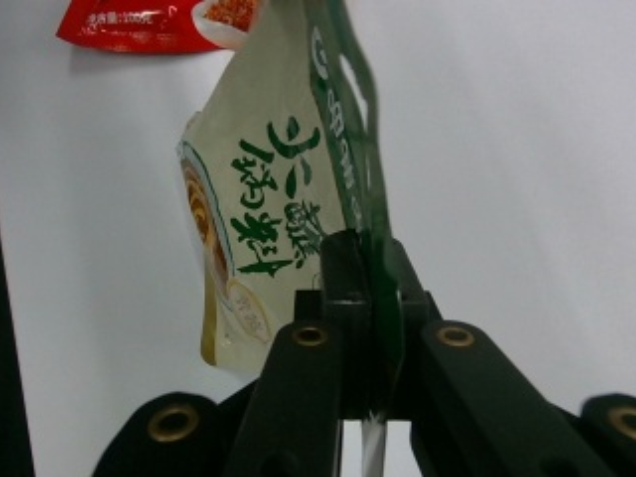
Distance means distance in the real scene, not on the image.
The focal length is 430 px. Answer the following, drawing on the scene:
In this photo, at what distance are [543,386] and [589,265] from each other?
7.1cm

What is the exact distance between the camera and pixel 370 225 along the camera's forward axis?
3.62 inches

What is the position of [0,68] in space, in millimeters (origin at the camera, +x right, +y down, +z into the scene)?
(-184, -99, 249)

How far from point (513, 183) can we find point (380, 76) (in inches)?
3.96

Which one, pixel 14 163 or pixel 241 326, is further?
pixel 14 163

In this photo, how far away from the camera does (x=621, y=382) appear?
21.8 cm

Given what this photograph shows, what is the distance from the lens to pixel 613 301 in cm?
22.9

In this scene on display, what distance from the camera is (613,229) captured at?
24.0 cm

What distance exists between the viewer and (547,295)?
0.23 meters

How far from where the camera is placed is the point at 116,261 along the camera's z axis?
8.77 inches

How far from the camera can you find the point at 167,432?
0.180ft

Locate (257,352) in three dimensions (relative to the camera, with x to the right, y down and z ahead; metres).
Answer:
(-0.027, 0.051, 0.192)

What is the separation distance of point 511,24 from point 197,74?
20.0 centimetres

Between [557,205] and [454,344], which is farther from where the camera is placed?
[557,205]

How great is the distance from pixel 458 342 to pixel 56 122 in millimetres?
255

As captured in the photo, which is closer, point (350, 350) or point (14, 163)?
point (350, 350)

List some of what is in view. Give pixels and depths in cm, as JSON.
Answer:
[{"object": "red packet", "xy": [150, 24], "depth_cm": 24.4}]

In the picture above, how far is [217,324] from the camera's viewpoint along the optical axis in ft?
0.70
